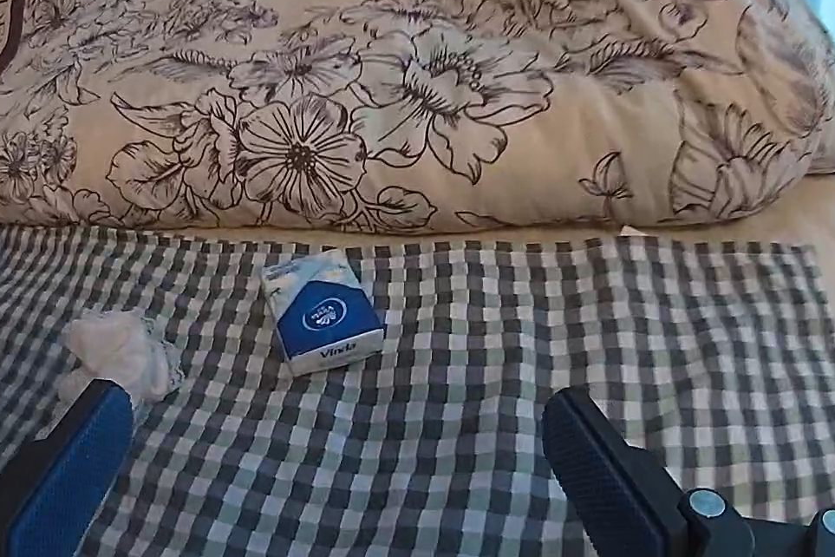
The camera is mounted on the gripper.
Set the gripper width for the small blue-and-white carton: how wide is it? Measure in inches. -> 2.1 inches.
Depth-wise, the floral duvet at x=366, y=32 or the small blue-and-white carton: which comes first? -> The small blue-and-white carton.
